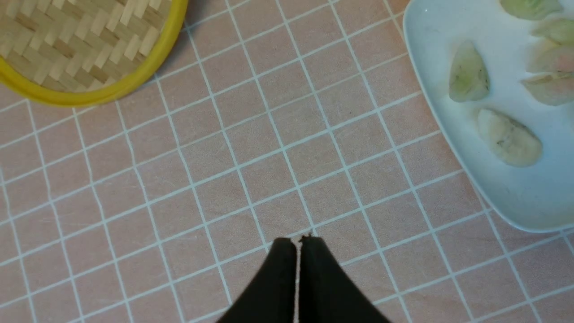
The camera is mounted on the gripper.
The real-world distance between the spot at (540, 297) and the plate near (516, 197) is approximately 0.083 metres.
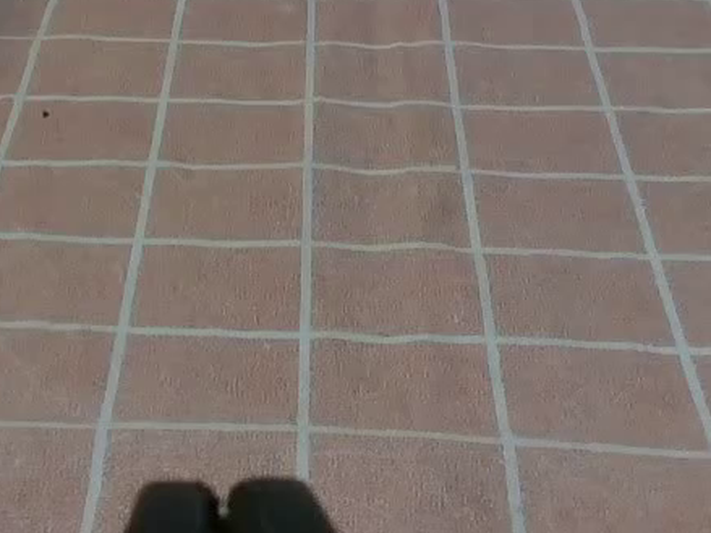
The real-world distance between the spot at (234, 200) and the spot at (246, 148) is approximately 0.030 metres.
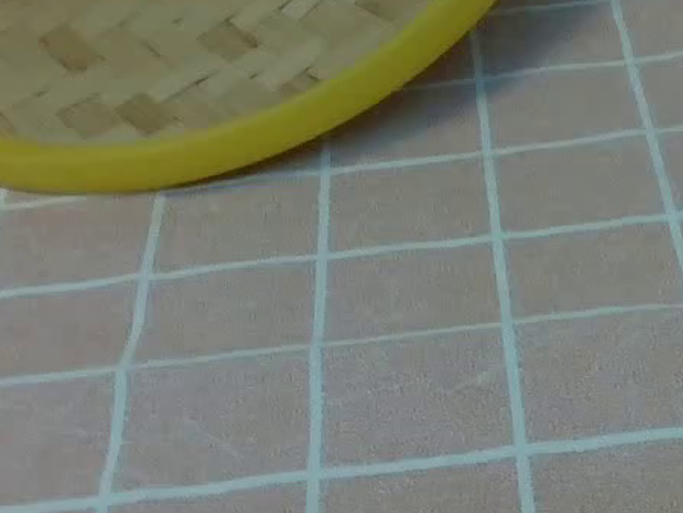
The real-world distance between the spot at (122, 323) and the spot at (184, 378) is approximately 0.030 metres.
